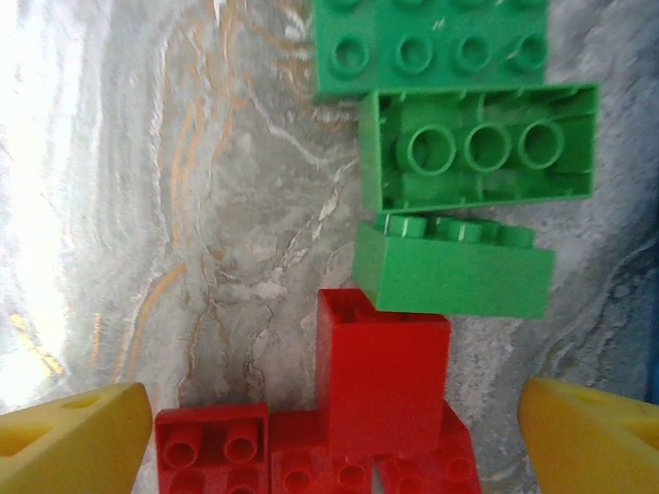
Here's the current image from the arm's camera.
In this image, the loose red bricks at (381, 376) sits on the gripper's right.
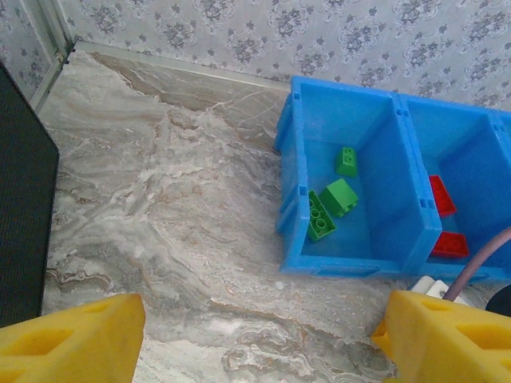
In this image, the black case at (21, 223) sits on the gripper's left.
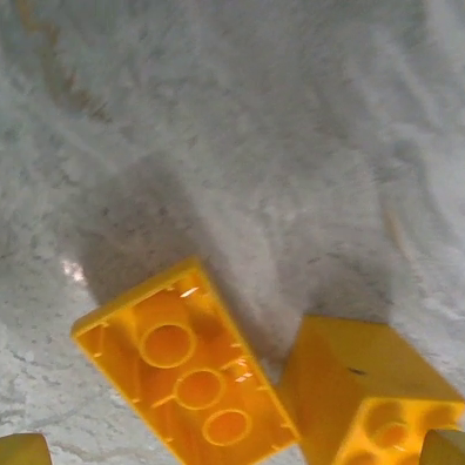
In this image, the orange lego sits on the gripper's right.
